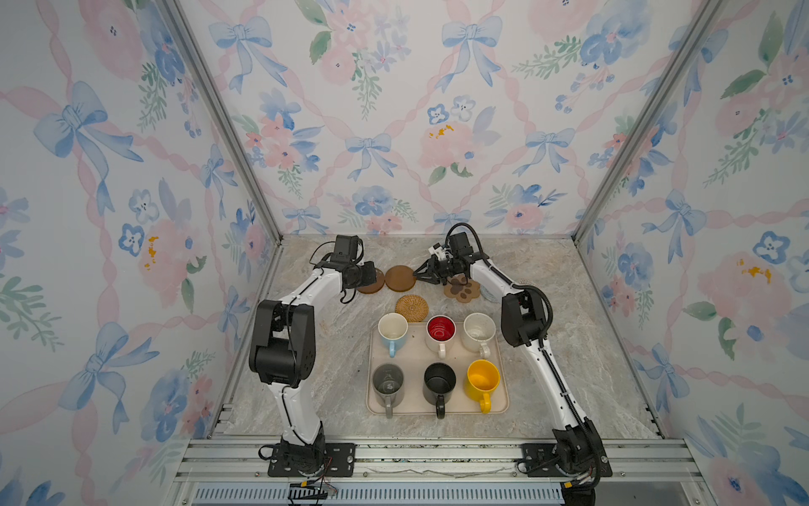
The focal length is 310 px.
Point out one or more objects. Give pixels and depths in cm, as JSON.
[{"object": "rattan woven round coaster", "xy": [414, 308], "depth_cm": 102.2}, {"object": "beige serving tray", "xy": [414, 355], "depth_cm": 93.0}, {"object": "grey mug", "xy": [388, 380], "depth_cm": 84.6}, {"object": "red mug", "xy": [440, 329], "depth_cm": 94.6}, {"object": "aluminium base rail", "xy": [389, 471], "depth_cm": 74.2}, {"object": "yellow mug", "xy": [483, 376], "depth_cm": 85.9}]
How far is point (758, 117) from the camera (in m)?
0.617
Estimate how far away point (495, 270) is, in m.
0.848
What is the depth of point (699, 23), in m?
0.715
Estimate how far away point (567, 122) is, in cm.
92.3
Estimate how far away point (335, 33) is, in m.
0.763
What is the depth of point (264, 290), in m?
1.112
